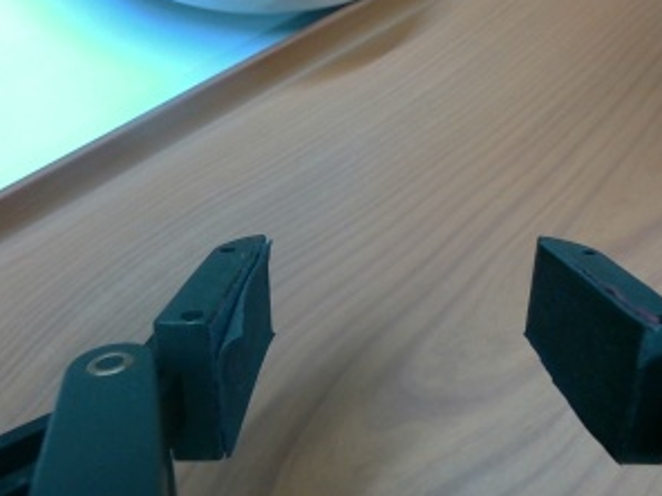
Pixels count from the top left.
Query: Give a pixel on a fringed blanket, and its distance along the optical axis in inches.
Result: I don't see a fringed blanket.
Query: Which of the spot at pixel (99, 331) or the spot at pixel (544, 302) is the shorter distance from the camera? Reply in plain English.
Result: The nearer one is the spot at pixel (544, 302).
